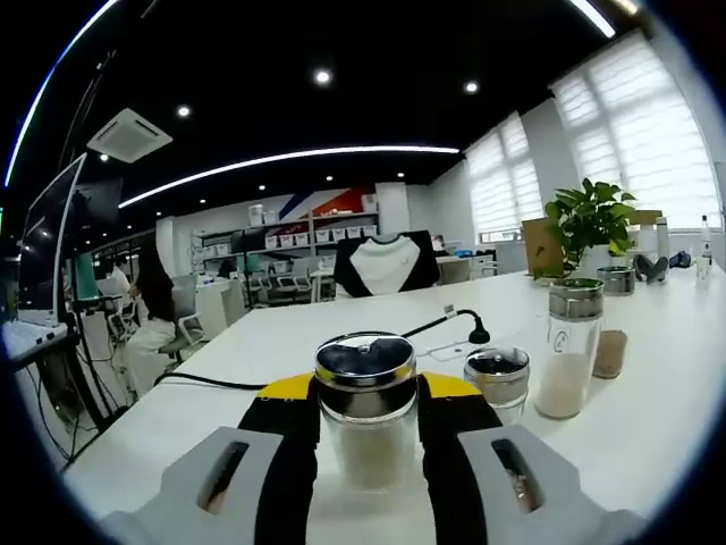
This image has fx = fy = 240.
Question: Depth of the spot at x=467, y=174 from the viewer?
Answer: about 3.855 m

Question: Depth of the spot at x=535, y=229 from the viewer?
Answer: about 0.814 m

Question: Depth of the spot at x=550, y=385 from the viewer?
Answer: about 0.144 m

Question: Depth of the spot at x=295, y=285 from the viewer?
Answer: about 4.265 m

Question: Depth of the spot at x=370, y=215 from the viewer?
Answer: about 4.991 m

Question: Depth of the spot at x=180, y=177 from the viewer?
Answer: about 3.223 m

